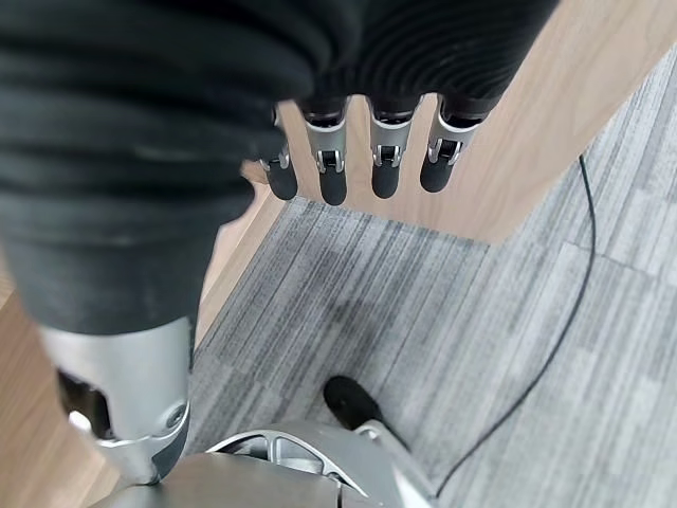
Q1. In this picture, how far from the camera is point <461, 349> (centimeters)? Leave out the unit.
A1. 58.8

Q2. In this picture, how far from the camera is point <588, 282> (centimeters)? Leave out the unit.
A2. 58.4

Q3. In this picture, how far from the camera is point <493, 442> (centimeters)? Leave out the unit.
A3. 54.9

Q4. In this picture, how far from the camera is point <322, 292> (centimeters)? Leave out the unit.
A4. 64.5

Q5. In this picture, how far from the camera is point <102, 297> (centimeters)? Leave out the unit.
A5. 5.1

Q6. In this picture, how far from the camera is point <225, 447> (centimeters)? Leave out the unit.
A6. 20.2

